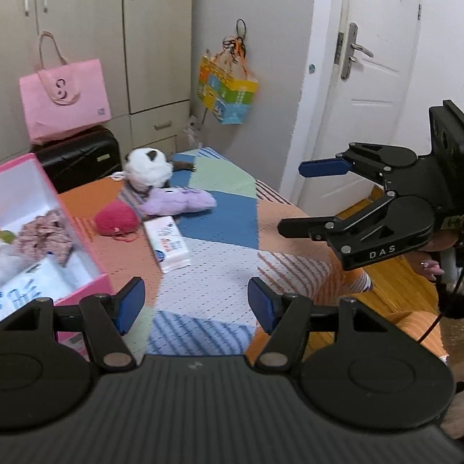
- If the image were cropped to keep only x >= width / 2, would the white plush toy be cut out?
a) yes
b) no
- a)
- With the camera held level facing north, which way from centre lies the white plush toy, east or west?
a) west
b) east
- a)
